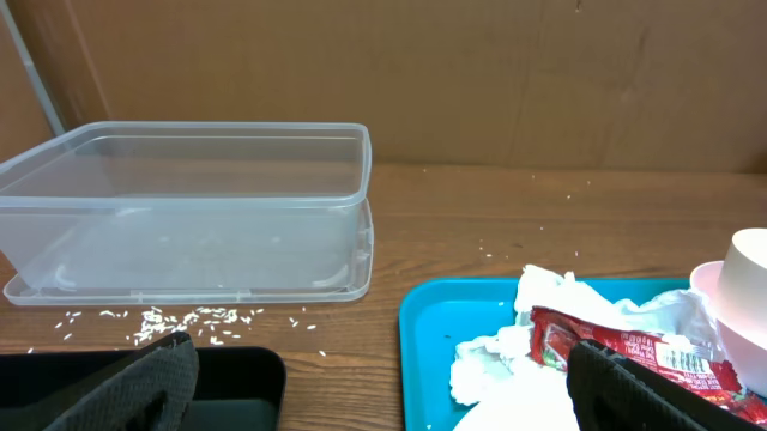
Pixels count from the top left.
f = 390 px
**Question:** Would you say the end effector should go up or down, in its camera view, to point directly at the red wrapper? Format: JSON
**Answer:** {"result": "down"}

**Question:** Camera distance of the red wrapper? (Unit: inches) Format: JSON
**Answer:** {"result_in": 10.2}

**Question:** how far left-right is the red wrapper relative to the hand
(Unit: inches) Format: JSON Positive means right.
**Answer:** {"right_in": 8.6}

